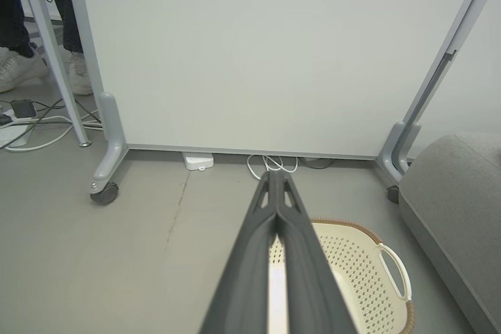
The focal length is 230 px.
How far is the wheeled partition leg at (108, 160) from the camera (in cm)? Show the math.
Physical span ≈ 28.5 cm
Opposite edges: (103, 204), (116, 102)
Apparent span = √((116 − 103)² + (204 − 102)²) = 103 px
Depth = focal length × physical span / apparent span = 230 × 28.5 / 103 = 63.6 cm
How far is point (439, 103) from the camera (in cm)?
80.4
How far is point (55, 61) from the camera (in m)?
0.64
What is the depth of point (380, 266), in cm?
45.8
